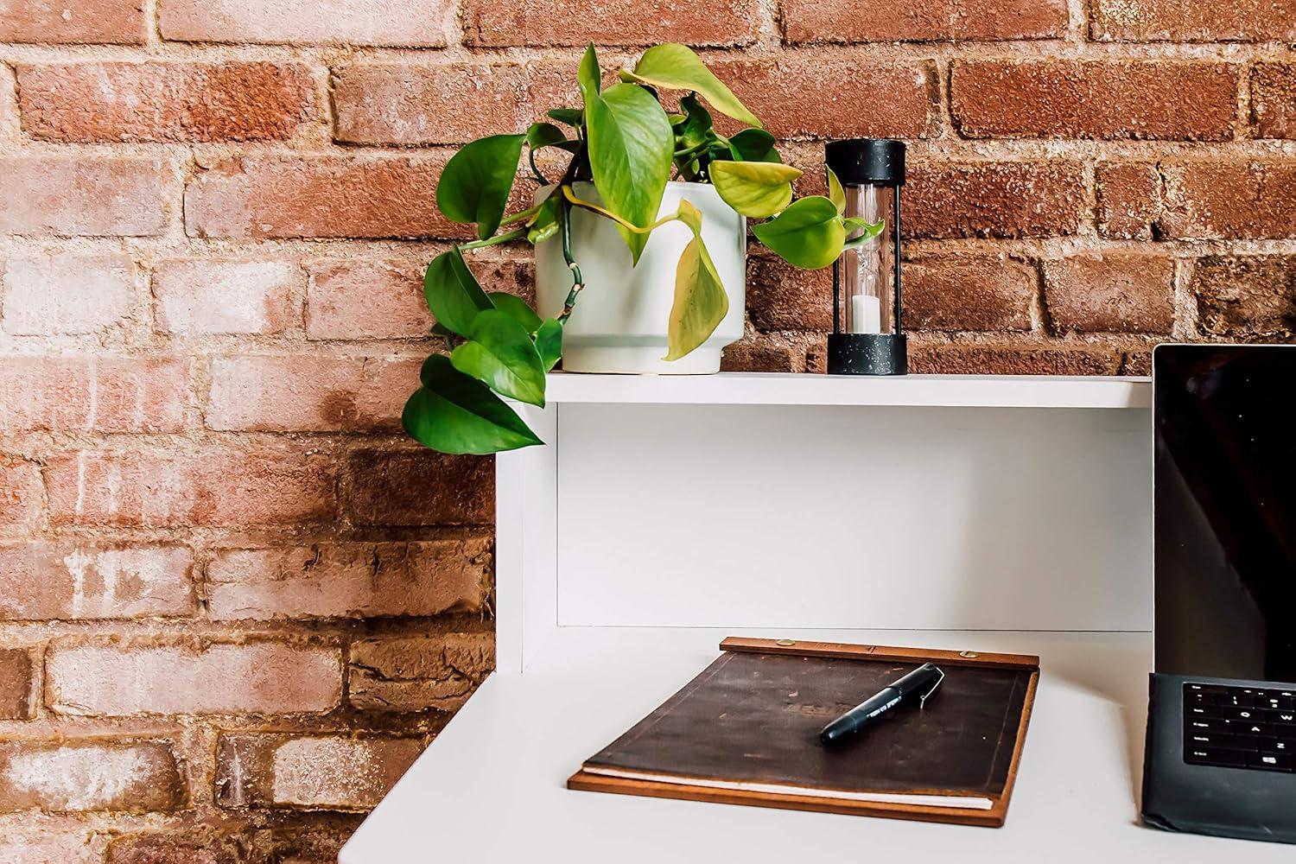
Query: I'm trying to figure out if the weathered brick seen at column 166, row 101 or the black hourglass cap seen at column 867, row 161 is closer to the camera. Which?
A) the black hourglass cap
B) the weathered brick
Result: A) the black hourglass cap
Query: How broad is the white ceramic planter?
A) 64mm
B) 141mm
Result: B) 141mm
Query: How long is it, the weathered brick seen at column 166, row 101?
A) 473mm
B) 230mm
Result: B) 230mm
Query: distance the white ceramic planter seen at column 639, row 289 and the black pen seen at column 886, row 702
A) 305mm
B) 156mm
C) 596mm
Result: A) 305mm
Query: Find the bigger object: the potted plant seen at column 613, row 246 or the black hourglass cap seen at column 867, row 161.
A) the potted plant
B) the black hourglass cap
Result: A) the potted plant
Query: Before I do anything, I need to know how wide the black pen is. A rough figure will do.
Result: 13mm.
